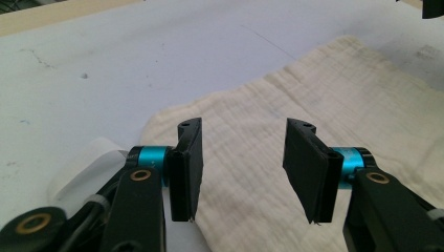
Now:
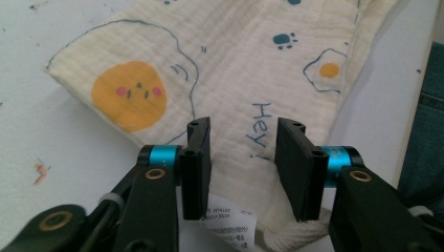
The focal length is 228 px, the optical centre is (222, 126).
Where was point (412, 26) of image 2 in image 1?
out of view
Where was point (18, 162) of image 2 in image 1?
out of view
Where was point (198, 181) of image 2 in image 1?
on the gripper
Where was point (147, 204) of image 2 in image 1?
on the gripper
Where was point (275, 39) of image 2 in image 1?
out of view
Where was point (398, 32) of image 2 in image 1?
out of view
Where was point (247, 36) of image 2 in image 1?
out of view
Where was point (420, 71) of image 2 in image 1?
out of view
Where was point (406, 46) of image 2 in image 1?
out of view
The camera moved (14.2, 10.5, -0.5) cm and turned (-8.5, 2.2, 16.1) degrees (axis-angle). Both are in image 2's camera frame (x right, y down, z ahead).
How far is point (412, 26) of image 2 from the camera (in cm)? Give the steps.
Same point in image 1: out of view, so can't triangulate
Depth ≈ 16.9 cm
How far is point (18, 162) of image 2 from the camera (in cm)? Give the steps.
Same point in image 1: out of view, so can't triangulate
Depth ≈ 11.3 cm
